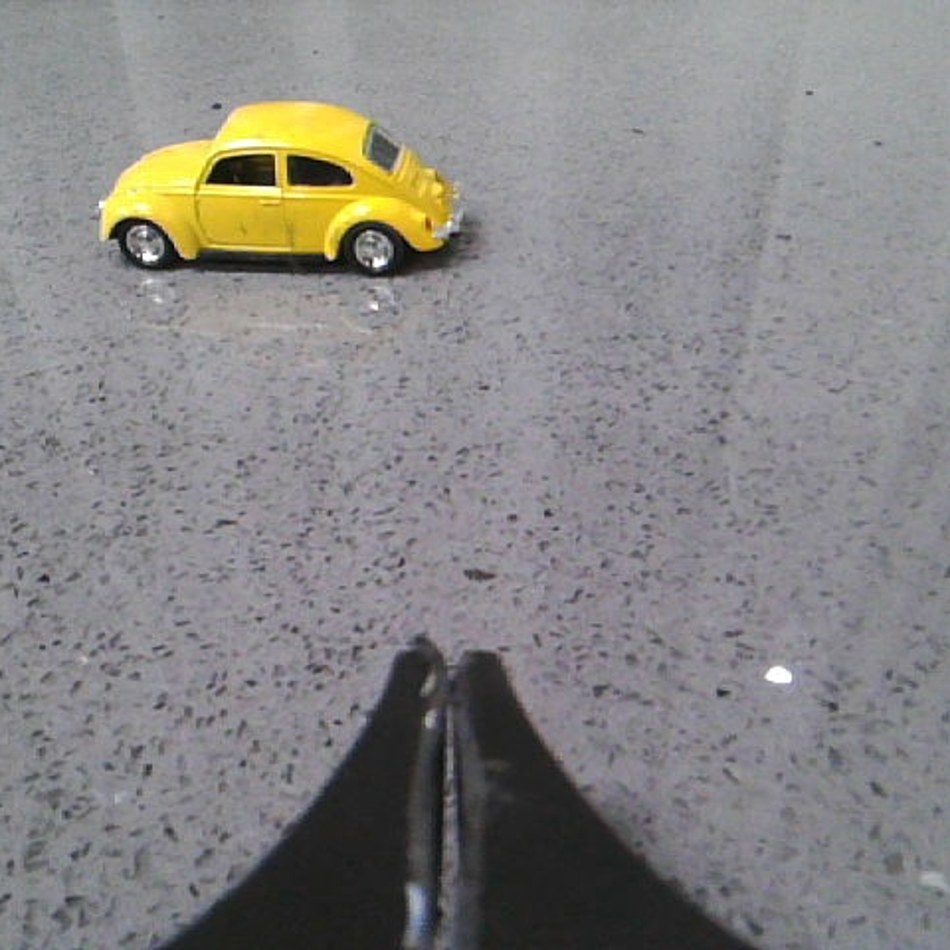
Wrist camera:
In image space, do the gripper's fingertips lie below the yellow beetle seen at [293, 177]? Yes.
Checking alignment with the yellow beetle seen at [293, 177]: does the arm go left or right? Left.
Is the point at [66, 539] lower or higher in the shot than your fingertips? Higher.
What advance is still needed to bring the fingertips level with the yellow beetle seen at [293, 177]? 0.196 meters.
